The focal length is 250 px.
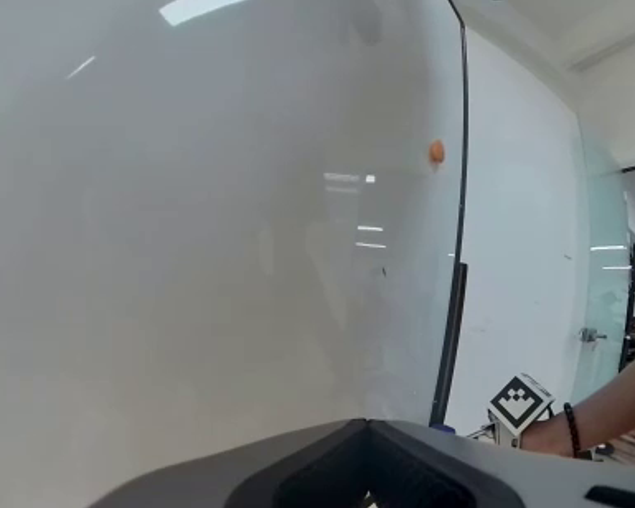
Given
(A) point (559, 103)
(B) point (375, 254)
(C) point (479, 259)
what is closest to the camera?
(B) point (375, 254)

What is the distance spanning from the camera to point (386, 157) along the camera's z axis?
231 mm

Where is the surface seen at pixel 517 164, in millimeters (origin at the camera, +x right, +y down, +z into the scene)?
(837, -434, 859)

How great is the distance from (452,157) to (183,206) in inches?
14.45

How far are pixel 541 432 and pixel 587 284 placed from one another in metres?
1.484

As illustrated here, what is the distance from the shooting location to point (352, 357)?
0.203 meters

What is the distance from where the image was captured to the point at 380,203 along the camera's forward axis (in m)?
0.225

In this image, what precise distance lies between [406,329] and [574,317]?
1438mm

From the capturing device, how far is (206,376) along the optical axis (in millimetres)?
127

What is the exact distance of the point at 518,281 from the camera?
2.694ft

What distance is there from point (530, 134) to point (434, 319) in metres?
1.237

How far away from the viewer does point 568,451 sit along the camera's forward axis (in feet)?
0.472

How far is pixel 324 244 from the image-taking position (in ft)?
0.599

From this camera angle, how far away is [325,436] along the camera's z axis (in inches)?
3.12

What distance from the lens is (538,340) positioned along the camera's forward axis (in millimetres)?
825

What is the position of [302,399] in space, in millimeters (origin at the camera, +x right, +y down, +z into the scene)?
(-15, 108, 168)

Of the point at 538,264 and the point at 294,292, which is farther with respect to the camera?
the point at 538,264

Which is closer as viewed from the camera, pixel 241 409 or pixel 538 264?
pixel 241 409

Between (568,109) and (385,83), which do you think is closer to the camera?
(385,83)

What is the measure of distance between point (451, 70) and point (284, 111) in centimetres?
38.3

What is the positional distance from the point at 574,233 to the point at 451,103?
128.3cm

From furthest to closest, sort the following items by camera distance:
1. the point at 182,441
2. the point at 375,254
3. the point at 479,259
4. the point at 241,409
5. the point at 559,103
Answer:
the point at 559,103 > the point at 479,259 > the point at 375,254 > the point at 241,409 > the point at 182,441

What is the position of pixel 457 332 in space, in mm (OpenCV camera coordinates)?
(222, 122, 341)
